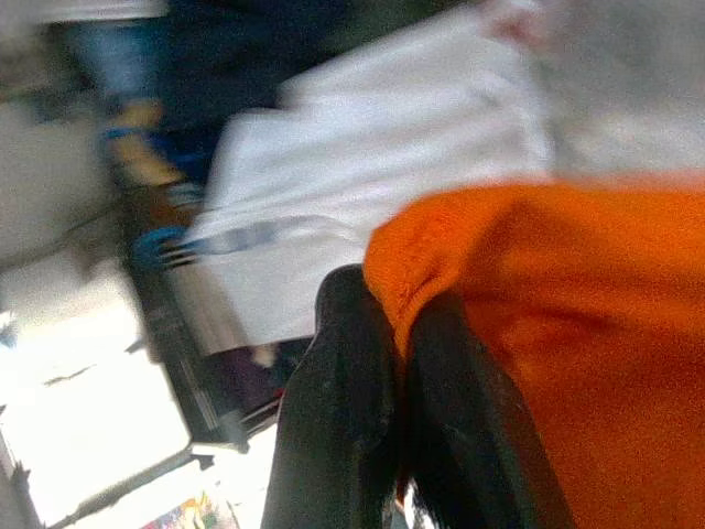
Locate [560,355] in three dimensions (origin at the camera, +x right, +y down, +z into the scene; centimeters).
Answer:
(4.5, 2.0, 9.7)

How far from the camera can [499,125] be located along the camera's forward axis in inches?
29.65

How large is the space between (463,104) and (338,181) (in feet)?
0.804

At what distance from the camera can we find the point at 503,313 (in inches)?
3.66

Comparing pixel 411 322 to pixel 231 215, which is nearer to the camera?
pixel 411 322

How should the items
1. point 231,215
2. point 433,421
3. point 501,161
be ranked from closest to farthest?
point 433,421 < point 231,215 < point 501,161

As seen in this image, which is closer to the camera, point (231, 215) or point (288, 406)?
point (288, 406)

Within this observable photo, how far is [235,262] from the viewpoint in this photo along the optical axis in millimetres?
694

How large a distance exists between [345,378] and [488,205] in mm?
39

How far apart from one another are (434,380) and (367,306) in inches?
0.62

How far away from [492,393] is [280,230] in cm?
65.6

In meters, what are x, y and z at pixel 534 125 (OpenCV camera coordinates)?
(0.318, -0.245, 0.785)

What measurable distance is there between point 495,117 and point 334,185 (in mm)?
298

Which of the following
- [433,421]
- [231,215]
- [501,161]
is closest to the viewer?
[433,421]

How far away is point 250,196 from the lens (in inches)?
26.21

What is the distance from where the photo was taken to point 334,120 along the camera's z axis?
670 millimetres

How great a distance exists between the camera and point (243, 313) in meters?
0.734

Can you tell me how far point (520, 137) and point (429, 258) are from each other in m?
0.795

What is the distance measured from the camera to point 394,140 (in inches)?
27.61

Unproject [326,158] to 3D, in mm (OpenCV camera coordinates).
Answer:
(-44, -160, 679)

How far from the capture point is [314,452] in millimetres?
57

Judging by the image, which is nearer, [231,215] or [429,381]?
[429,381]

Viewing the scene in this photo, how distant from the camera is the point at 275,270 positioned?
726mm
